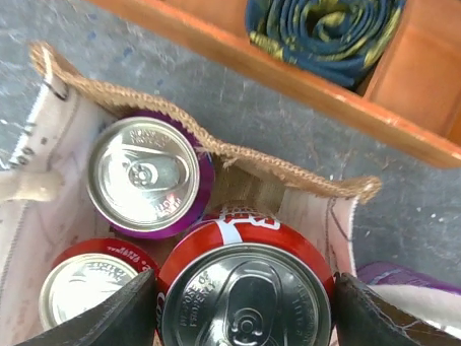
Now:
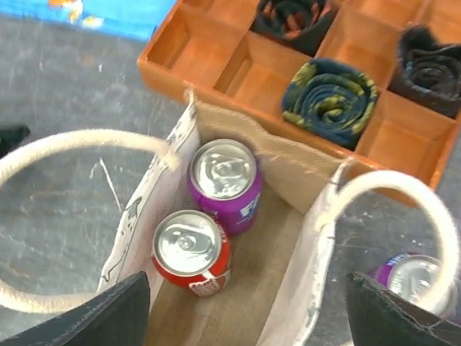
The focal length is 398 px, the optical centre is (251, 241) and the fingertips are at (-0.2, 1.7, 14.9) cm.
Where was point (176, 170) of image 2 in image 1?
[53, 198]
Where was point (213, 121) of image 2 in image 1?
[110, 96]
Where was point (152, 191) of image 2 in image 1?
[15, 244]
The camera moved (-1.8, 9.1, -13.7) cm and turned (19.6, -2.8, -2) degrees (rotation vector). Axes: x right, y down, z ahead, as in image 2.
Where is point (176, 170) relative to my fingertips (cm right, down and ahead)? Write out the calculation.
Match in image 1: (53, 198)
Lens distortion: small
Corrected for the turn = (53, 198) rotated by (-19.6, 2.8, 2) degrees = (73, 329)
Shift in y = 329 - 170 = 159 px
Pixels from centre = 329 - 241 = 88 px
Depth = (focal length * move down - pixels from centre * move ahead) / shift = (398 * 9.1 - 88 * (-13.7)) / 159 = (3621.8 - (-1205.6)) / 159 = 4827.4 / 159 = 30.4 cm
Right of the camera = (x - centre x) * depth / focal length = (176 - 251) * 30.4 / 398 = -5.7 cm
Down from the camera = (y - centre y) * depth / focal length = (170 - 241) * 30.4 / 398 = -5.4 cm
Offset = (right, down, depth) - fingertips = (-5.7, -5.4, 30.4) - (-0.2, 1.7, 14.9) = (-5.5, -7.1, 15.5) cm
Between the fingers? no
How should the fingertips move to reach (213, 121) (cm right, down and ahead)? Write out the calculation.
Match in image 1: (110, 96)
Lens distortion: small
Corrected for the turn = (110, 96) rotated by (-19.6, 2.8, 2) degrees = (142, 235)
Shift in y = 235 - 121 = 114 px
Pixels from centre = 235 - 241 = -6 px
Depth = (focal length * move down - pixels from centre * move ahead) / shift = (398 * 9.1 - (-6) * (-13.7)) / 114 = (3621.8 - 82.2) / 114 = 3539.6 / 114 = 31.0 cm
Right of the camera = (x - centre x) * depth / focal length = (213 - 251) * 31.0 / 398 = -3.0 cm
Down from the camera = (y - centre y) * depth / focal length = (121 - 241) * 31.0 / 398 = -9.3 cm
Offset = (right, down, depth) - fingertips = (-3.0, -9.3, 31.0) - (-0.2, 1.7, 14.9) = (-2.8, -11.0, 16.1) cm
Between the fingers? no
